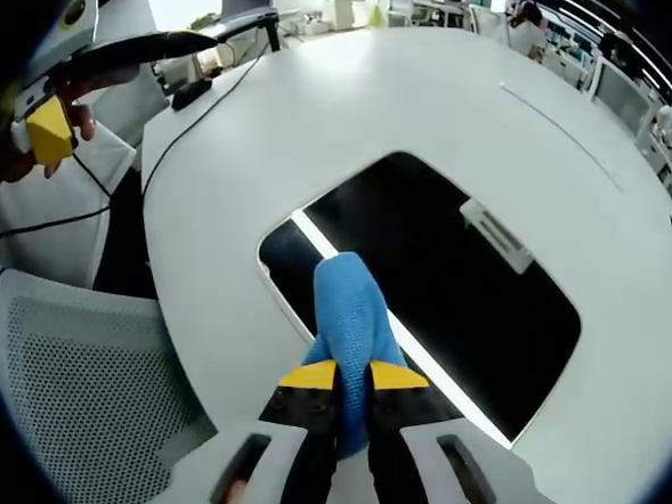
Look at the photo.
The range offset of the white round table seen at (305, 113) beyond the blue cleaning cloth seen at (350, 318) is 13.7 cm.
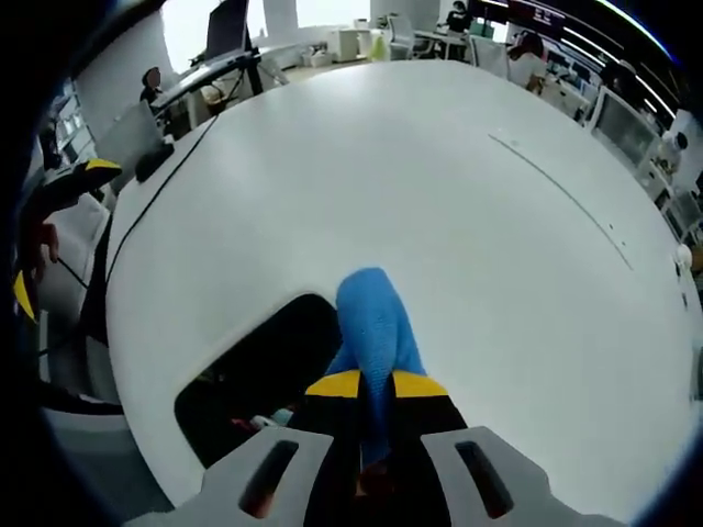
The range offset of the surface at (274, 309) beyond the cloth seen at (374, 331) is 3.4 cm.
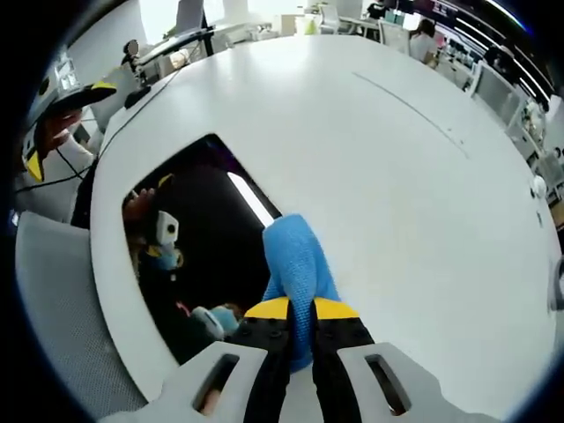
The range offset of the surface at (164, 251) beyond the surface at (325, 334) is 7.4 cm.
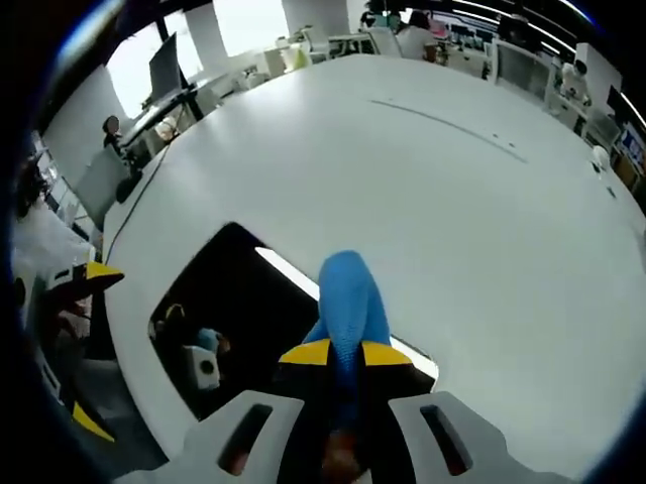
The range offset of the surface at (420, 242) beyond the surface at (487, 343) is 5.0 cm.
